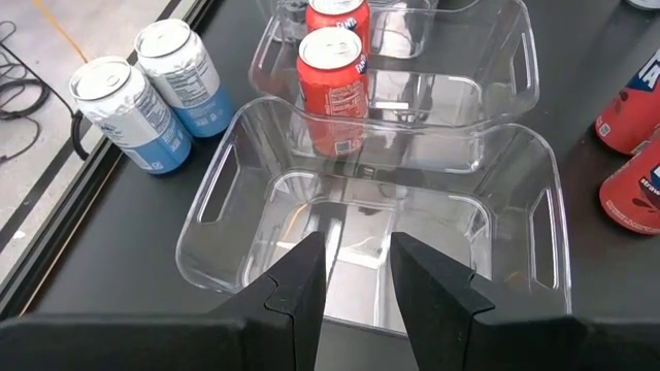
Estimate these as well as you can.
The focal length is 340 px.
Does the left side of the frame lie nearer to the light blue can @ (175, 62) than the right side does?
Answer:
yes
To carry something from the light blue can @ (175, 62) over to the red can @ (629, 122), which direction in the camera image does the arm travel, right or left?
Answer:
right
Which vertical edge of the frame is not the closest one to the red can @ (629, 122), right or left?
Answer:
left
